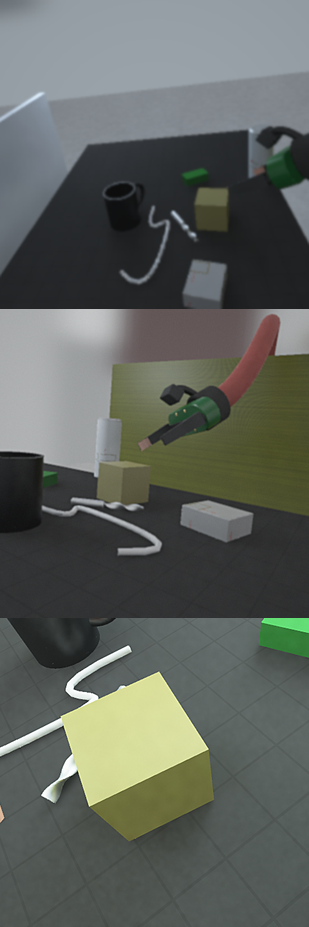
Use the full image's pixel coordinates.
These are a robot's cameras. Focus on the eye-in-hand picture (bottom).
| the surface at (221, 815)/the block at (139, 757) farther from lens | surface at (221, 815) |
| the surface at (231, 653)/the surface at (84, 719) farther from lens | surface at (231, 653) |
| the surface at (271, 646)/the surface at (112, 801) farther from lens | surface at (271, 646) |
| the surface at (267, 704)/the surface at (260, 822) farther from lens | surface at (267, 704) |
| dist the block at (139, 757) to the surface at (271, 646) (centimeters) | 17 |
